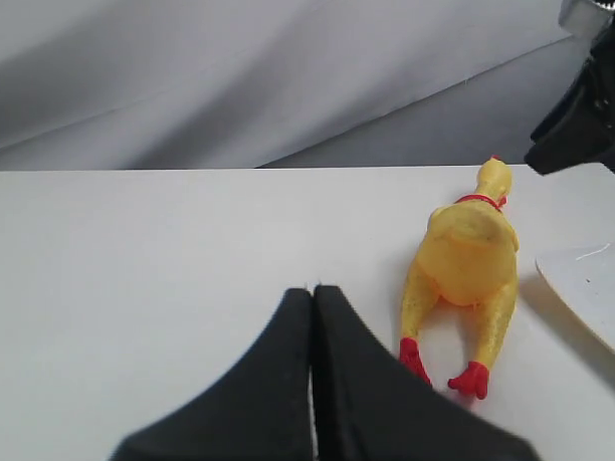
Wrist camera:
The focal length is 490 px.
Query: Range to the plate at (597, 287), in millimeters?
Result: 435
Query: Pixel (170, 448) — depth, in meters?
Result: 0.054
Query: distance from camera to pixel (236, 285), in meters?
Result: 0.436
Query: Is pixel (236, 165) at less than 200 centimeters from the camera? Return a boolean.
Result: True
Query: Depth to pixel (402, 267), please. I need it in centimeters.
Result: 46.2
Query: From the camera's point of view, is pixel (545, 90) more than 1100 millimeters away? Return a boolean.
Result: False
